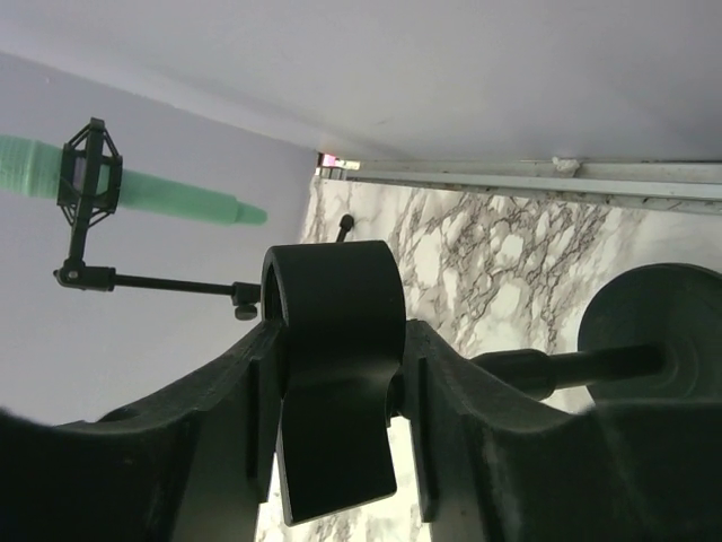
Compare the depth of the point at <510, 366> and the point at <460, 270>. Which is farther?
the point at <460, 270>
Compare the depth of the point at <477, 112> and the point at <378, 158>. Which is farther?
the point at <378, 158>
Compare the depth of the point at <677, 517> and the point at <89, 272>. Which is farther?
the point at <89, 272>
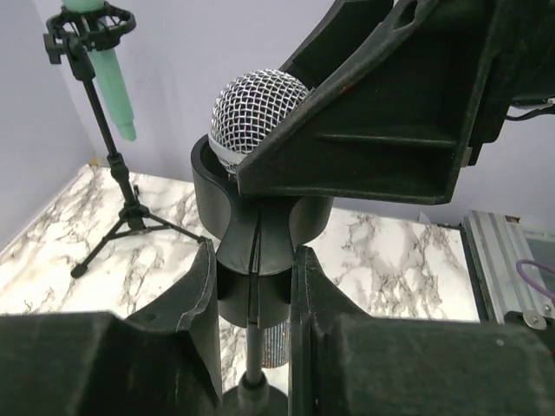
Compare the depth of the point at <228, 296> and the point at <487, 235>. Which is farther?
the point at <487, 235>
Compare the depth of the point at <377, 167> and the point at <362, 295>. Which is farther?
the point at <362, 295>
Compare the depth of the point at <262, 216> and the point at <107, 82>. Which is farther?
the point at <107, 82>
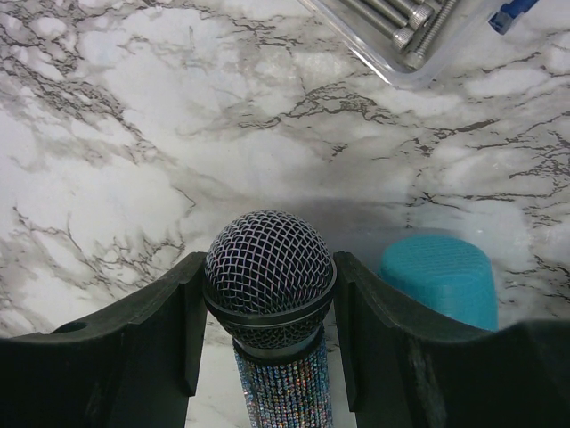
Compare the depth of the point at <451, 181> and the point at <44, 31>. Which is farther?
the point at <44, 31>
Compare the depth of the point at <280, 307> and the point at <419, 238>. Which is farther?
the point at <419, 238>
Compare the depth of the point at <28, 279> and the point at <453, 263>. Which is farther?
the point at <28, 279>
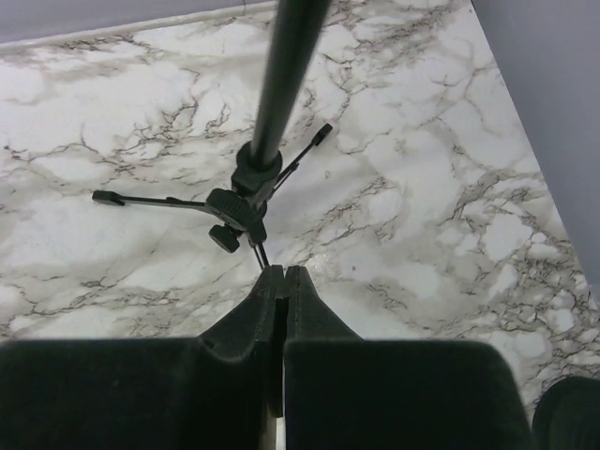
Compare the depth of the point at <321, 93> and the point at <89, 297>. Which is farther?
the point at <321, 93>
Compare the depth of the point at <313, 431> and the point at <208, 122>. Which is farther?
the point at <208, 122>
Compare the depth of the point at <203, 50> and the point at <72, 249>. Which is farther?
the point at <203, 50>
